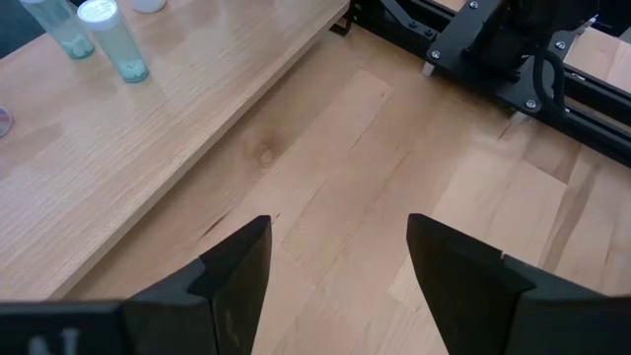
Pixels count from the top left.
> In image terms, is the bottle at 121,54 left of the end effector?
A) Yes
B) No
A) Yes
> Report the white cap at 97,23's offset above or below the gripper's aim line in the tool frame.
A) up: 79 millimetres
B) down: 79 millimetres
A) up: 79 millimetres
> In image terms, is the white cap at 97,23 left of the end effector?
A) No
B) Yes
B) Yes
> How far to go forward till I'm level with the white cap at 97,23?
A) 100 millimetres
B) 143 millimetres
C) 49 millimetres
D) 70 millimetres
B) 143 millimetres
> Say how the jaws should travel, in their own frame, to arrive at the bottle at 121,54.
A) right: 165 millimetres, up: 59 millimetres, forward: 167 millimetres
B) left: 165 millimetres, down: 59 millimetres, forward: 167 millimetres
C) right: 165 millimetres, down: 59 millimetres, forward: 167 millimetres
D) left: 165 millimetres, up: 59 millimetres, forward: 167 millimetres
D) left: 165 millimetres, up: 59 millimetres, forward: 167 millimetres
